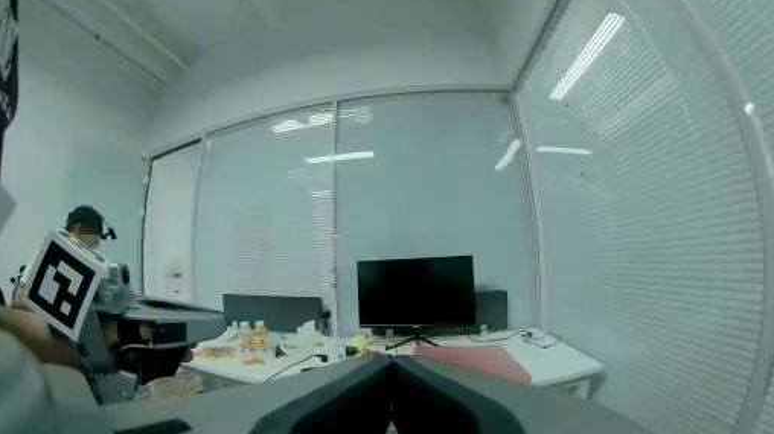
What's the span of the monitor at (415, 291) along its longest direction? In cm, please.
60.7 cm

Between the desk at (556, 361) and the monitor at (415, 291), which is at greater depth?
the monitor

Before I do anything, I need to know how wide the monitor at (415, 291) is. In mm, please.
351 mm

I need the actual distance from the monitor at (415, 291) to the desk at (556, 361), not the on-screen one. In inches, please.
29.0 in

